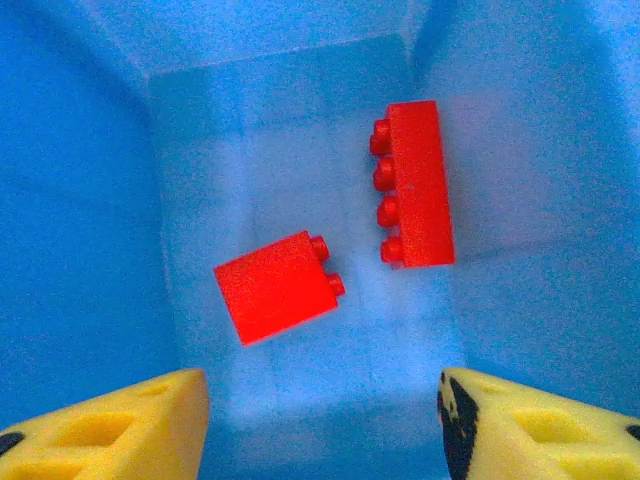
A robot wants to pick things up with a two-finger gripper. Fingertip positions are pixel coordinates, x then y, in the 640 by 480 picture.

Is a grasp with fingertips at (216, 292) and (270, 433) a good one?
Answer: No

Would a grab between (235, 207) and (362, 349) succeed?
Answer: Yes

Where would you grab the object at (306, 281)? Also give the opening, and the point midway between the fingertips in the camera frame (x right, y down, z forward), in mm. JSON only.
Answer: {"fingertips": [[263, 226], [311, 343]], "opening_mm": 54, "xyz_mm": [-12, 18, 168]}

